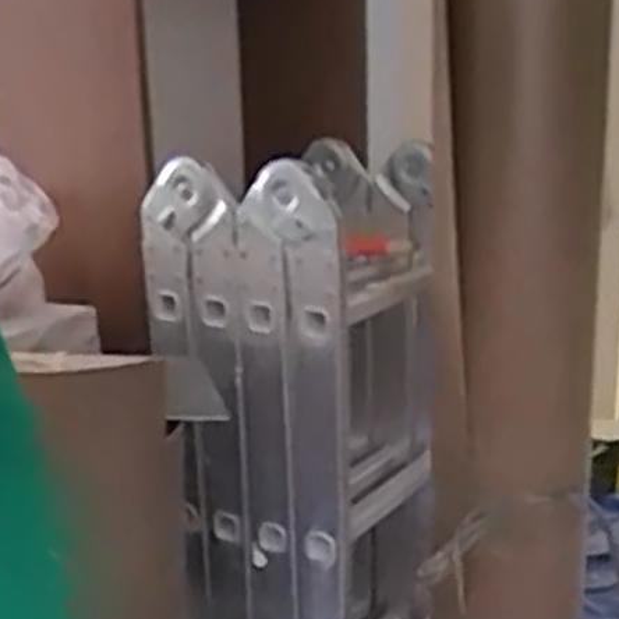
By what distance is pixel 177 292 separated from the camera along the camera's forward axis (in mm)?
1267

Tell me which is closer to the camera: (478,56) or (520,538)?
(478,56)

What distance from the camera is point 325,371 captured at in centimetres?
119.8

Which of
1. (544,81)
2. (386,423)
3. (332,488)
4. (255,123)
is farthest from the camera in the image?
(255,123)

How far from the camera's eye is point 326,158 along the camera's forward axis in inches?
59.34

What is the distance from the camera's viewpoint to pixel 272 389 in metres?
1.236

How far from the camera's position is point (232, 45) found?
191.9 centimetres

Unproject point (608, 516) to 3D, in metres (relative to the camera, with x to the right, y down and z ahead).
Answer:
(0.728, 0.502, 2.504)

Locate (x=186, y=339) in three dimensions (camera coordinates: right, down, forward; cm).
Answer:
(-14.8, 3.7, 128.2)

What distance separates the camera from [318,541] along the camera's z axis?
4.112 feet

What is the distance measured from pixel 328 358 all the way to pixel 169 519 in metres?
0.277

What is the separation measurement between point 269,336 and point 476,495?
29.9 centimetres

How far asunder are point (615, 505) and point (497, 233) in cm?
169.7

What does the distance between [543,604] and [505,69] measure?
569 millimetres

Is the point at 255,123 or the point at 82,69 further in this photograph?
the point at 255,123

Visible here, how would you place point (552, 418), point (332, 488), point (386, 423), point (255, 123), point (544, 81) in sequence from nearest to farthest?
1. point (544, 81)
2. point (552, 418)
3. point (332, 488)
4. point (386, 423)
5. point (255, 123)

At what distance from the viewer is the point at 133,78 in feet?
4.221

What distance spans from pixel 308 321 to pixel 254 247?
0.338 ft

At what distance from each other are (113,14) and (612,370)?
172.1 centimetres

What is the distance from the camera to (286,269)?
118.5 cm

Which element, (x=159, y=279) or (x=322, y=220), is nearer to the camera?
(x=322, y=220)

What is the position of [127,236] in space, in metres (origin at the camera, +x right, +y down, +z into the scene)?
(-0.218, -0.086, 1.294)

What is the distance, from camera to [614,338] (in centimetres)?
258.1
